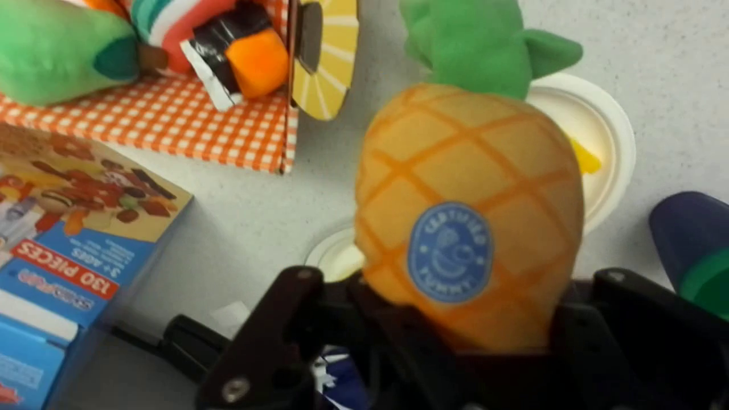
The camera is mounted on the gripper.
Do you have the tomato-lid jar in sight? no
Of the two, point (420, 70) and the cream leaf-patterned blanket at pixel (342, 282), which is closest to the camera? I can't tell, because I don't see any cream leaf-patterned blanket.
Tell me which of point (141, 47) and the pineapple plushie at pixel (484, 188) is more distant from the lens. Point (141, 47) is further.
